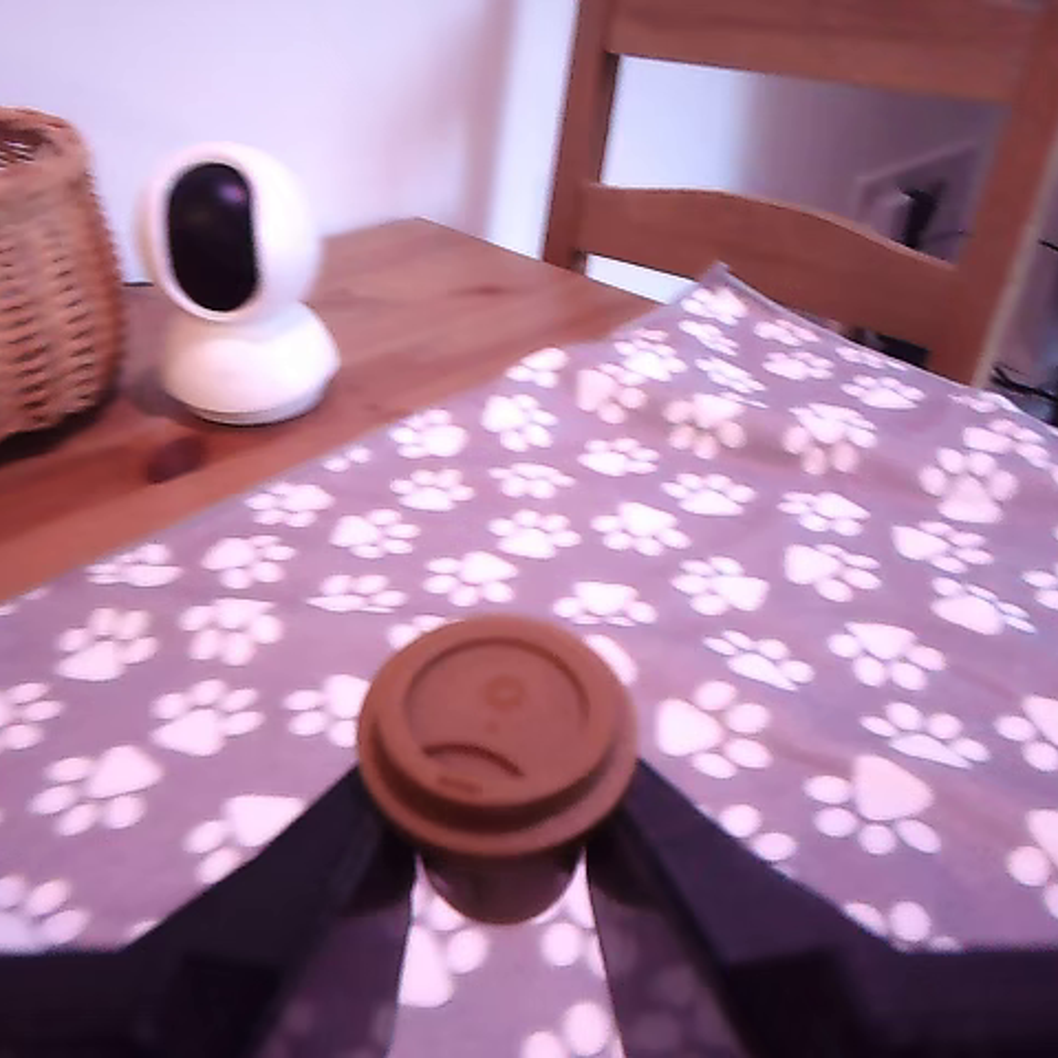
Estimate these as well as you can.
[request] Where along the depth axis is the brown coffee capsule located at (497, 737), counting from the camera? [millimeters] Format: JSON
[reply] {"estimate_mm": 107}
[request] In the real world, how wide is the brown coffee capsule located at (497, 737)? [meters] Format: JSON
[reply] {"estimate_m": 0.03}
